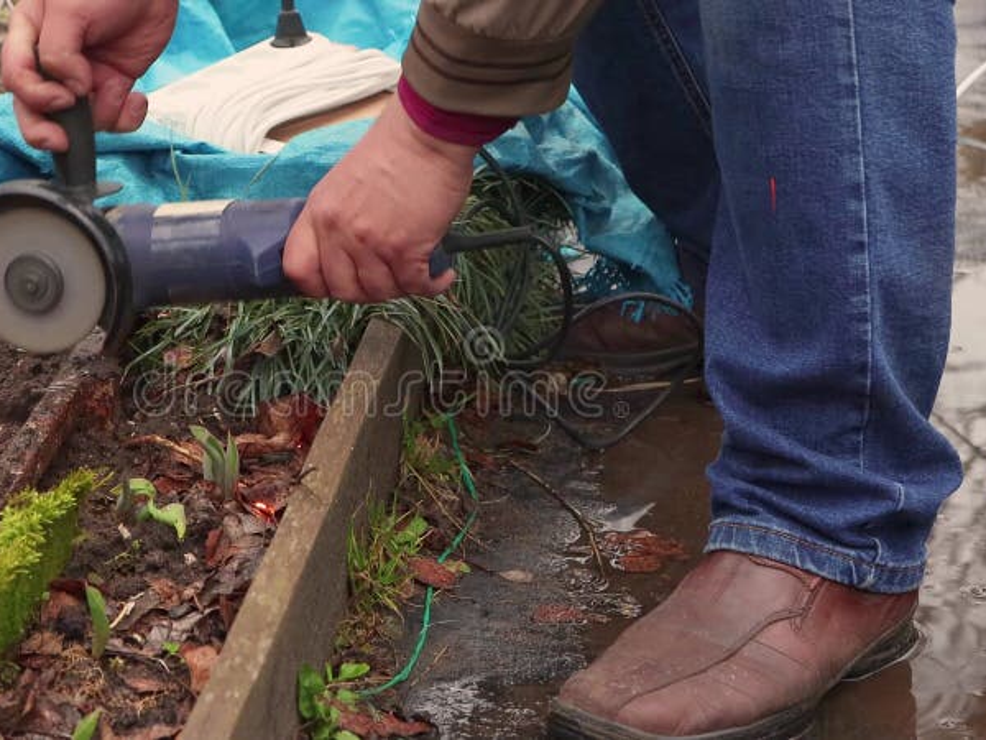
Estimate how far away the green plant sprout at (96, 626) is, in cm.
192.8
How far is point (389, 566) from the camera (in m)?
2.389
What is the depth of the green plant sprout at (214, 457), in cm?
230.1
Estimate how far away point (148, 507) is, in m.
2.201
